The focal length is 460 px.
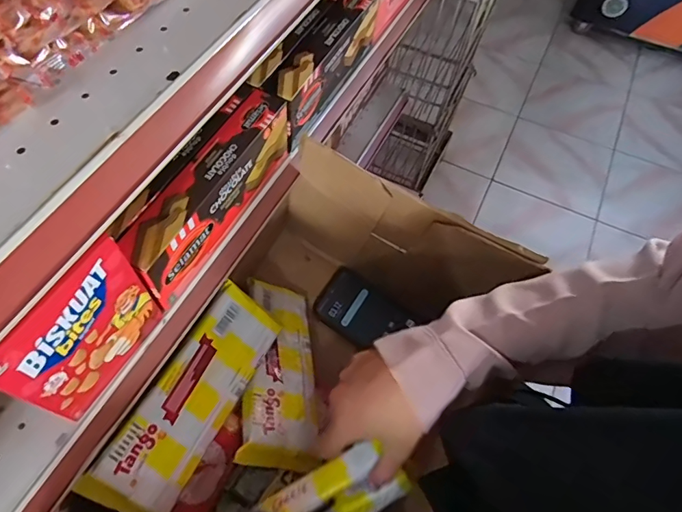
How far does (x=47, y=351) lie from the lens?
0.279 m

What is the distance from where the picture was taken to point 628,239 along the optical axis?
1389mm

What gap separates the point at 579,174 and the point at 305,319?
1.275m

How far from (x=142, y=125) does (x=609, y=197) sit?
160.3 cm

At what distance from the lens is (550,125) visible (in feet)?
5.157

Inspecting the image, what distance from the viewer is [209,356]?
18.23 inches

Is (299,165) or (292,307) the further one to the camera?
(292,307)

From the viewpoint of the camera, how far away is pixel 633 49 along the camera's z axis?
6.135 feet

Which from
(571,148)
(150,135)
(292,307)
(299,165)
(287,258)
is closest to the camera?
(150,135)

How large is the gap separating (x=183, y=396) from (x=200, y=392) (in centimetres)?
1.7

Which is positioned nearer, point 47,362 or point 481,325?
point 47,362

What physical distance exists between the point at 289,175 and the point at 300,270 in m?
0.173

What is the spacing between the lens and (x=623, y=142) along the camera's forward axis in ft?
5.214

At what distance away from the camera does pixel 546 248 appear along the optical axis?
146.4 centimetres

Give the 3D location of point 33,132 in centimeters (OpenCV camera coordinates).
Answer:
(-17.4, -6.9, 24.0)

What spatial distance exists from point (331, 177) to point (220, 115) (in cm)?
13.6

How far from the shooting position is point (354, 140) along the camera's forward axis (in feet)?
2.765

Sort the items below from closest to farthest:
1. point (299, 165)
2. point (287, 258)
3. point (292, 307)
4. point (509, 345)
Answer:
point (509, 345) → point (299, 165) → point (292, 307) → point (287, 258)

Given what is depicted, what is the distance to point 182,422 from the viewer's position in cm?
43.5

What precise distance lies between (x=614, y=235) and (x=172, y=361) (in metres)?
1.353

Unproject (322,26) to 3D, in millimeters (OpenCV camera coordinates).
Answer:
(-21, -248, 482)

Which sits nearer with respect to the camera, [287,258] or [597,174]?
[287,258]

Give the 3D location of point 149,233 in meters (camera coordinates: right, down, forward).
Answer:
(-0.151, -0.018, 0.350)
